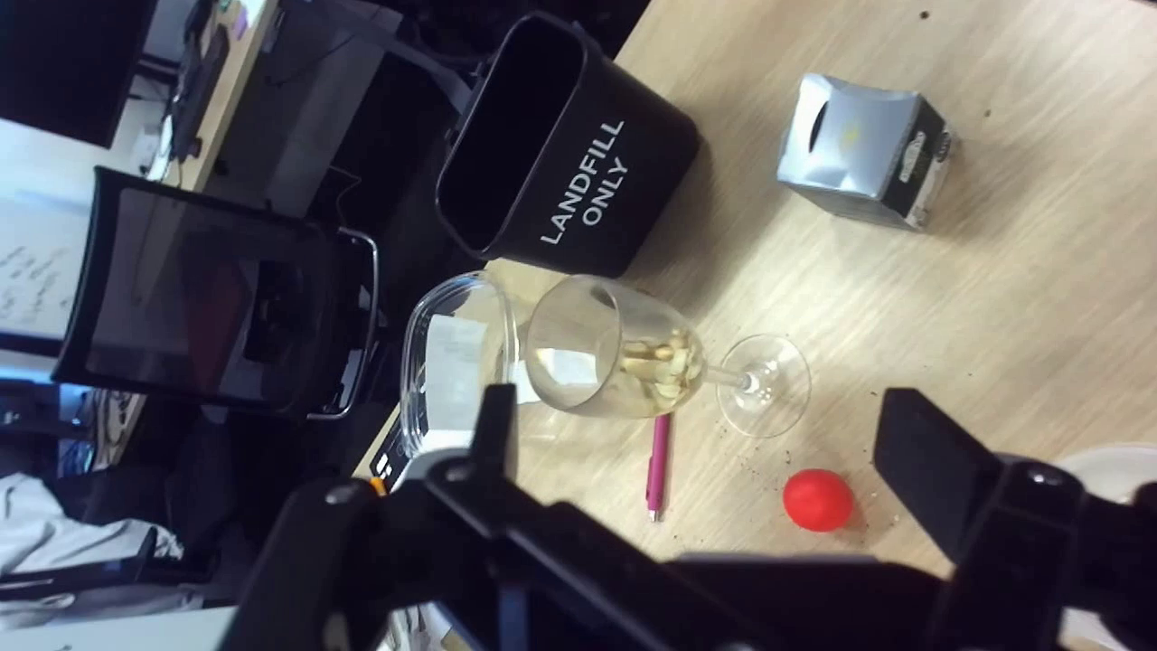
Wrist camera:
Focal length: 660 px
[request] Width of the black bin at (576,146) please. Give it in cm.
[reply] approx. 19.3 centimetres
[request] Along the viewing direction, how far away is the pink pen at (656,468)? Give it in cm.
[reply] approx. 57.2 centimetres
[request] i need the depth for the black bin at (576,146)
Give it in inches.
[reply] approx. 19.9 inches
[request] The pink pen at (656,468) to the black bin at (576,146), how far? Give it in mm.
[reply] approx. 277 millimetres
